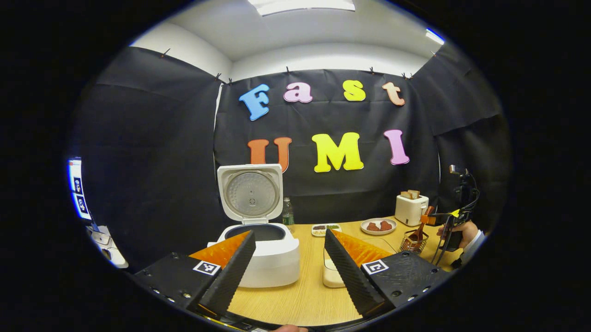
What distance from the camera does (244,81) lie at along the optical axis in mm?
1163

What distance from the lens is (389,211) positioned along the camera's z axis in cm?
92.1

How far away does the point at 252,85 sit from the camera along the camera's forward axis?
115.9 centimetres

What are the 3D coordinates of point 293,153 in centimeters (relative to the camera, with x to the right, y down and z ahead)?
(-1.1, -12.6, 106.8)

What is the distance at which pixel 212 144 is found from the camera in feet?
3.293

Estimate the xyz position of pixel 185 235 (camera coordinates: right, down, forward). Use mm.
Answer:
(-726, 498, 672)

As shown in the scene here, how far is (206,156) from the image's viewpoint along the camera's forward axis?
95.1 cm

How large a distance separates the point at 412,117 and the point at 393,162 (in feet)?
1.788

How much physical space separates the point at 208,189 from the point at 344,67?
178.2 cm

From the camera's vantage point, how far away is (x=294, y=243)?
0.292m

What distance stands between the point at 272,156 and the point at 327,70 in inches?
42.32

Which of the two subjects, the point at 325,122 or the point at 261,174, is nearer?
the point at 261,174

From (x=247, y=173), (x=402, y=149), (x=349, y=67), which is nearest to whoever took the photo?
(x=247, y=173)

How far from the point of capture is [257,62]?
1.245 metres

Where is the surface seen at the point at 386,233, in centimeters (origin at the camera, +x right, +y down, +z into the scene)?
(44.2, 35.6, 54.9)

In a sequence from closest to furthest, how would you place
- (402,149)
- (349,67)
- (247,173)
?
(247,173), (402,149), (349,67)

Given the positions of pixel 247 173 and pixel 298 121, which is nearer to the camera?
pixel 247 173

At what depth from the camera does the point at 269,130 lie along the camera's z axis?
1115mm

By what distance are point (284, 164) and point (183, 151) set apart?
0.735 meters

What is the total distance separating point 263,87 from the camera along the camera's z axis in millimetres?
1150

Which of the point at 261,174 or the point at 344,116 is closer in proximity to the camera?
the point at 261,174

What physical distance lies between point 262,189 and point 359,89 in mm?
1251

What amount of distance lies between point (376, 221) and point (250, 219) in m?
0.668
